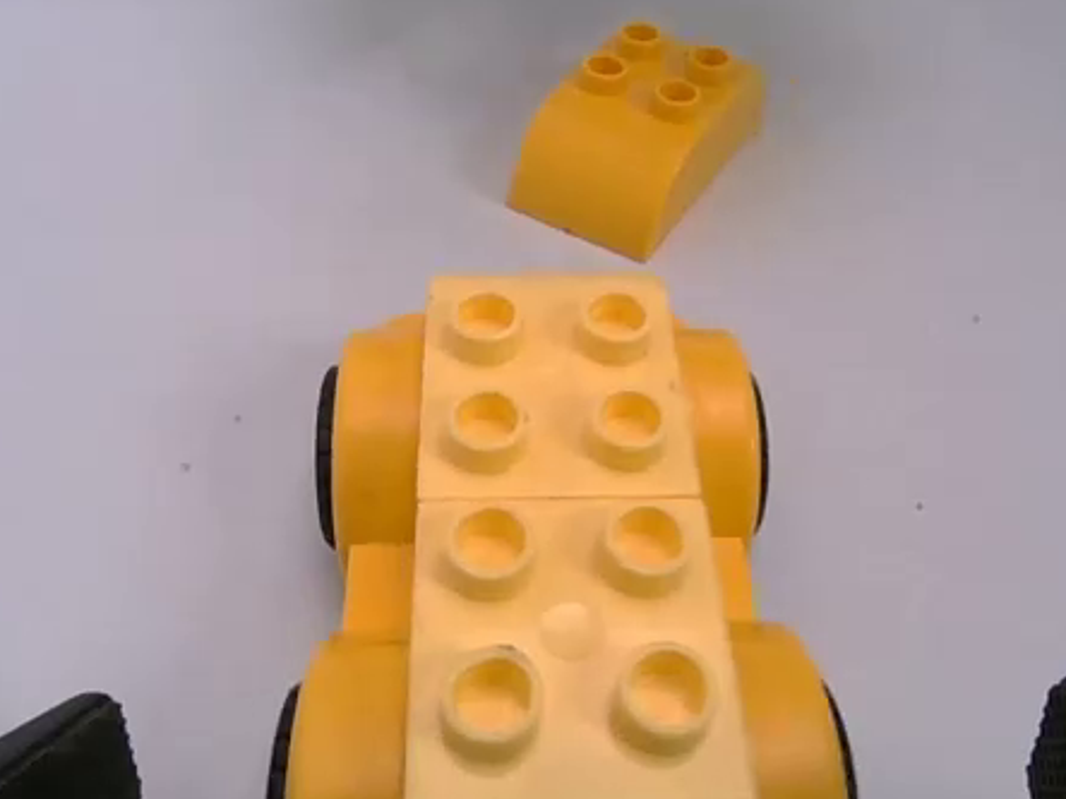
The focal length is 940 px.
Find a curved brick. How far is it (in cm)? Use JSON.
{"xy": [637, 142], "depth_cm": 18.0}
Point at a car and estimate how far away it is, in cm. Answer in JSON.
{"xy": [555, 620], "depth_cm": 9.4}
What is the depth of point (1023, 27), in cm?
26.6
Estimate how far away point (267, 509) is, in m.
0.145
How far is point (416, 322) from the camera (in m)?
0.130
